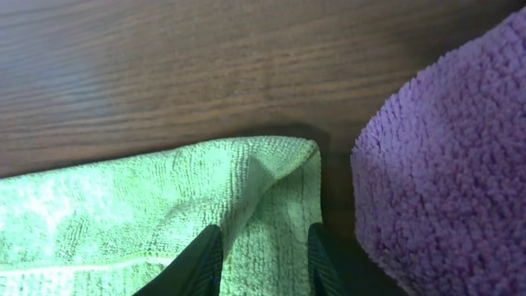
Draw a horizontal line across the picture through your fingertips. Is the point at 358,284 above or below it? below
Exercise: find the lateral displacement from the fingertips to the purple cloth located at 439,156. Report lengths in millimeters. 53 to the right
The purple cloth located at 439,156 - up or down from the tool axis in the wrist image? up
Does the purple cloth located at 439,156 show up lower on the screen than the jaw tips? no
